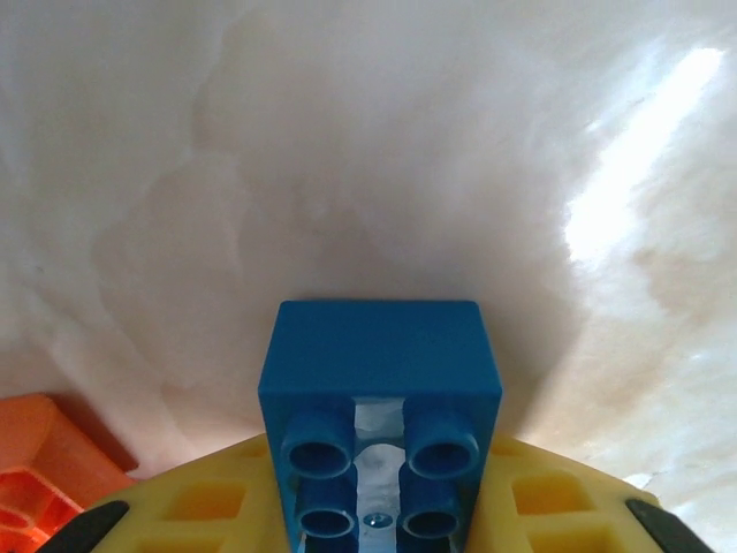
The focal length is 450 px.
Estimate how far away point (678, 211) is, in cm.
6.0
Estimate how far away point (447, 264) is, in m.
0.068
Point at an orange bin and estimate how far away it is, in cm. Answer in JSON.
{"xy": [54, 472], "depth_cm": 8.2}
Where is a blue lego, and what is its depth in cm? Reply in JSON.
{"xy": [380, 392], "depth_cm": 5.8}
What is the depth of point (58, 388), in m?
0.095
